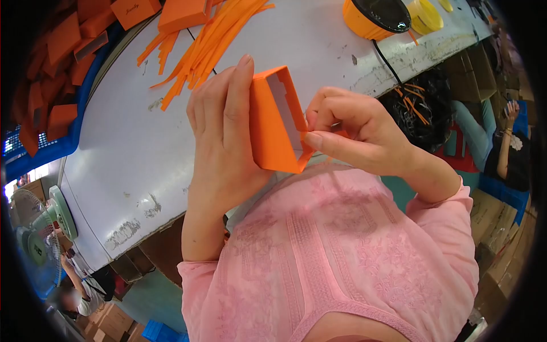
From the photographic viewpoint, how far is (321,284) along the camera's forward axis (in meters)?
0.152

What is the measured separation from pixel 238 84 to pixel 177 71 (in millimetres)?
209

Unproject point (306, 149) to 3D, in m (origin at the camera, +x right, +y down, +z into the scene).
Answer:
(0.033, -0.017, 0.183)

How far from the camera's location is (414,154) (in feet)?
0.463

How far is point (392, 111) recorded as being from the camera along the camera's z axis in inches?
20.19

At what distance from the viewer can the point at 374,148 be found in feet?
0.437

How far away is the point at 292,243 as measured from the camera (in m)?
0.201

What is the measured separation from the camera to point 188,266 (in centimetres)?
24.0

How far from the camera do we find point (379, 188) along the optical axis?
24.0cm

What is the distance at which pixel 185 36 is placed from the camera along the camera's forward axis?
0.219m

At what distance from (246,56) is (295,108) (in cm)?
6.6

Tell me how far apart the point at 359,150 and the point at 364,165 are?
0.015 meters

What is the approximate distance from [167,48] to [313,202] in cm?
37.5

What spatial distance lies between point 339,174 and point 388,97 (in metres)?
0.458

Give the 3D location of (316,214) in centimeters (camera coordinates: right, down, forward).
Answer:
(5.8, 6.5, 23.1)

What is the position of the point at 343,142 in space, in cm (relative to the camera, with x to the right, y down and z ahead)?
(6.0, -2.1, 14.2)

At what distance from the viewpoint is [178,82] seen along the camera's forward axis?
0.238 m
